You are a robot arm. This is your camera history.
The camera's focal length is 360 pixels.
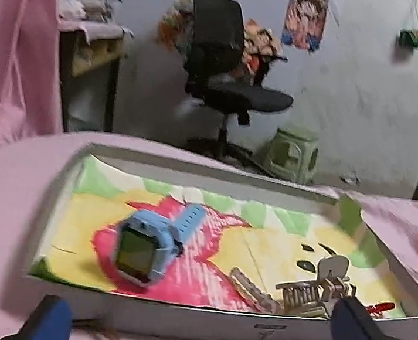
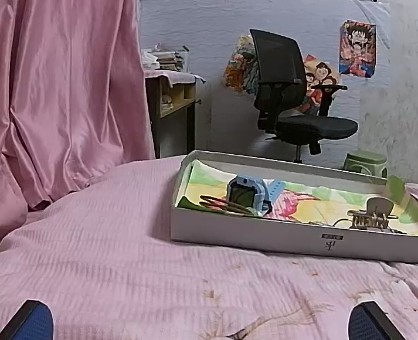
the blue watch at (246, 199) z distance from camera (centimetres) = 38.4
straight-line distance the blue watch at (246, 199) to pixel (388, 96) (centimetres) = 216.5
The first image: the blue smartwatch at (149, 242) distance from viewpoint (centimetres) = 23.9
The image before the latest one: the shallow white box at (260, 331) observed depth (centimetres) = 22.3
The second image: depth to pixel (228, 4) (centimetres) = 211.2
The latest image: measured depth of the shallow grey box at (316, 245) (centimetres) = 34.7
